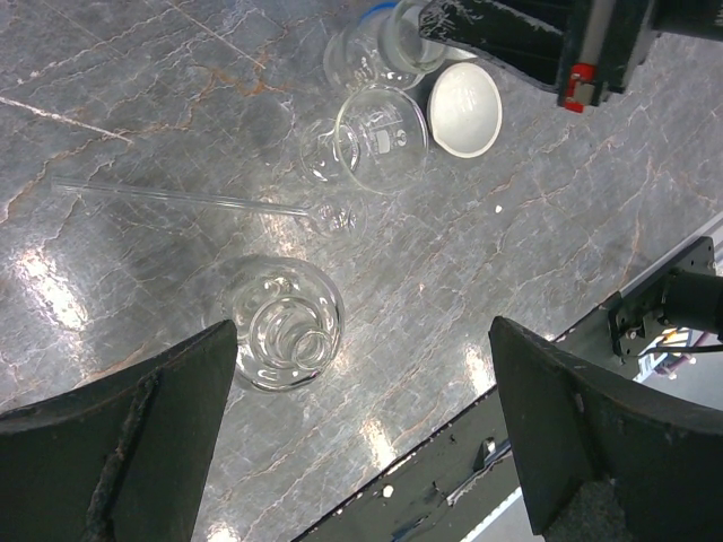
Question: How far ahead along the tool axis is the white dish near (465, 104) from the TCP? Roughly is fine.
Answer: 221 millimeters.

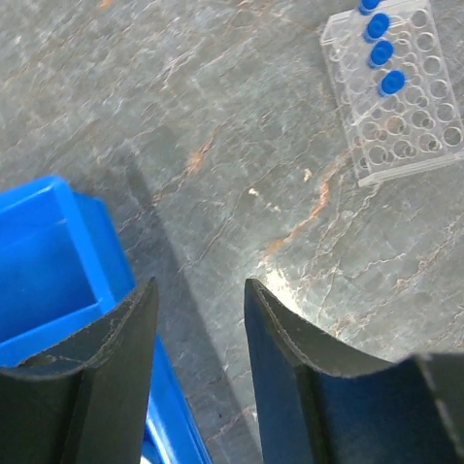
Question: How far ahead along the tool axis is the blue bin near (10, 276) from the TCP? Roughly is fine.
Answer: 107 millimeters.

